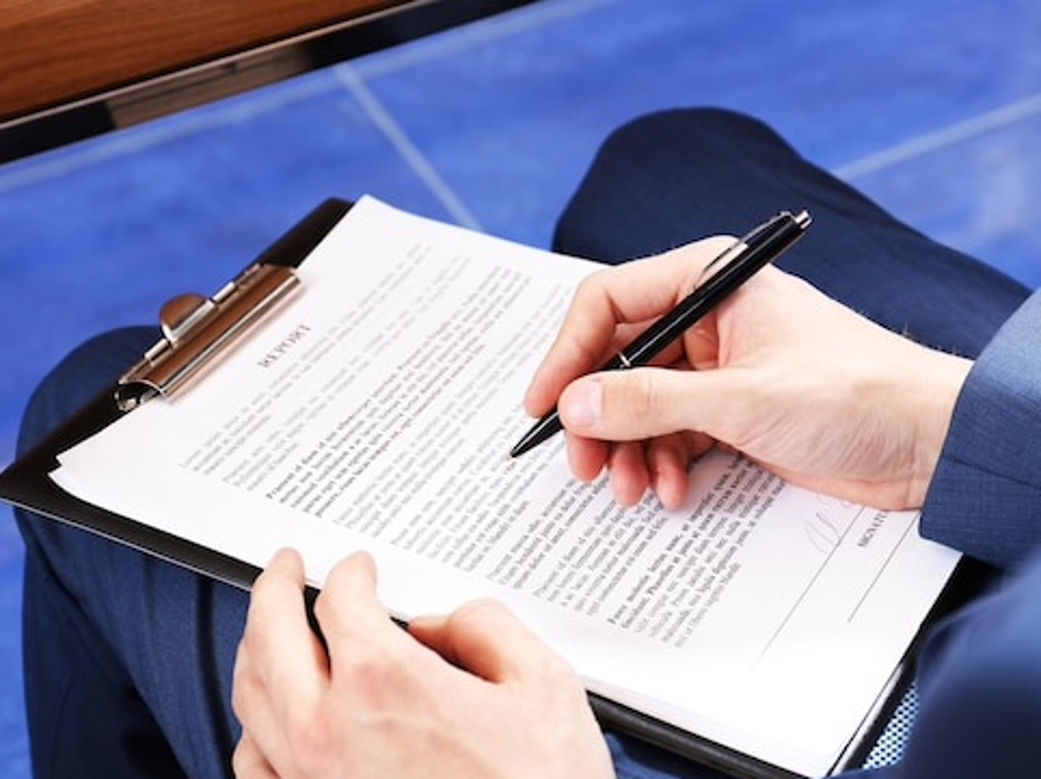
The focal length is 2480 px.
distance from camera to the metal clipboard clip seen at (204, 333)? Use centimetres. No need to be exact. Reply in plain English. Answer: The camera is separated from the metal clipboard clip seen at (204, 333) by 92 cm.
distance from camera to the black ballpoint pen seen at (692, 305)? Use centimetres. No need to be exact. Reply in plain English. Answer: The camera is separated from the black ballpoint pen seen at (692, 305) by 87 cm.
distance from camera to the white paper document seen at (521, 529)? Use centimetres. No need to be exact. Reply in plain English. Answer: The camera is separated from the white paper document seen at (521, 529) by 85 cm.
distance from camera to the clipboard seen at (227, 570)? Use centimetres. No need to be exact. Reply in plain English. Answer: The camera is separated from the clipboard seen at (227, 570) by 84 cm.
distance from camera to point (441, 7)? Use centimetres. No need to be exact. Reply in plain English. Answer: The camera is separated from point (441, 7) by 88 cm.
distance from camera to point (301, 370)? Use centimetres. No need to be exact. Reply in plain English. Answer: The camera is separated from point (301, 370) by 91 cm.
